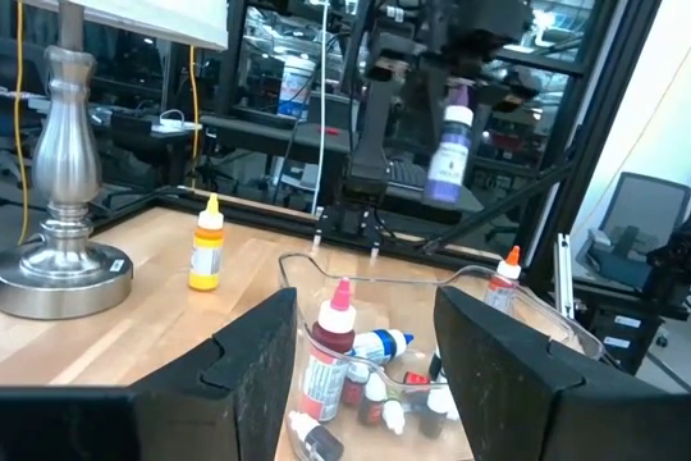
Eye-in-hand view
**Looking at the image, is the yellow bottle @ (x=207, y=245) situated on the gripper's left or right?
Options: left | right**
left

**Looking at the image, is the larger blue-labelled bottle @ (x=447, y=170) situated on the gripper's left or right?
Options: left | right**
right

**Distance from the end of the fingers to the red bottle @ (x=333, y=328), please.
Options: 44 centimetres | 20 centimetres**
20 centimetres

